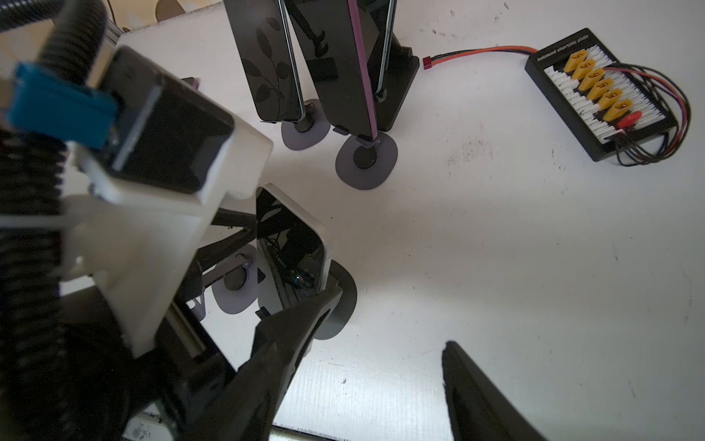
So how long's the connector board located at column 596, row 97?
136mm
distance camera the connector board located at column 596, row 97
259mm
